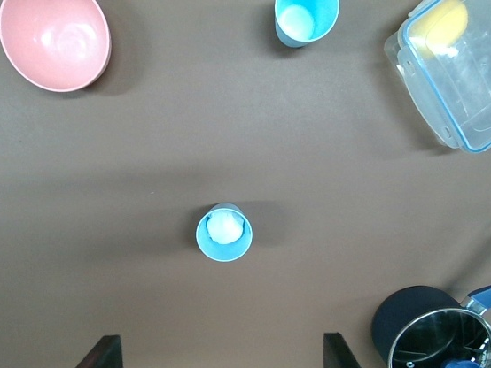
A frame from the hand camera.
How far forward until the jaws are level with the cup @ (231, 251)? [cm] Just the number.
33.8
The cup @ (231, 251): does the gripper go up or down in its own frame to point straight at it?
down
